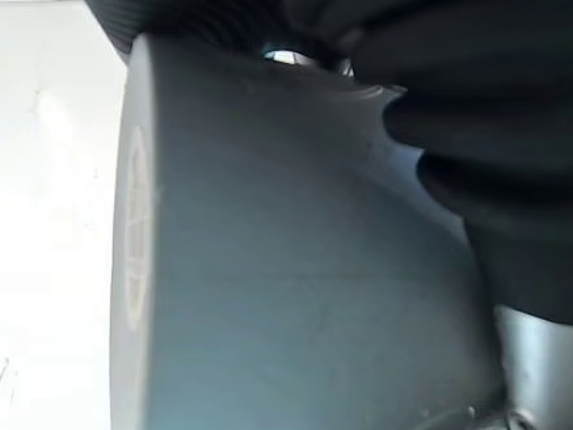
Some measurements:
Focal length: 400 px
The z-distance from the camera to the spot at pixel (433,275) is 0.076m.
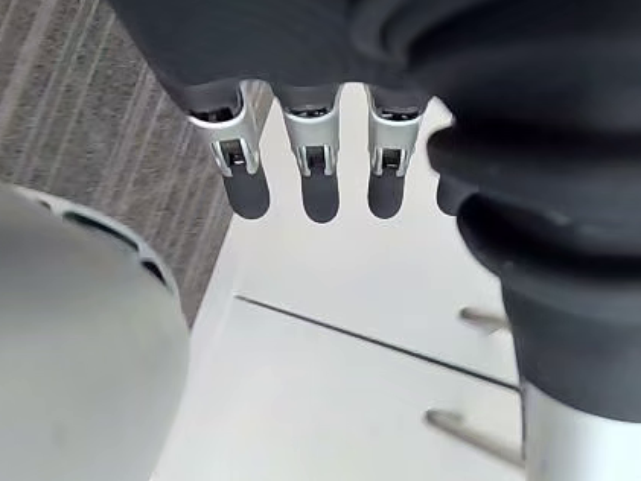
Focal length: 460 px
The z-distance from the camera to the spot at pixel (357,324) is 0.384m.
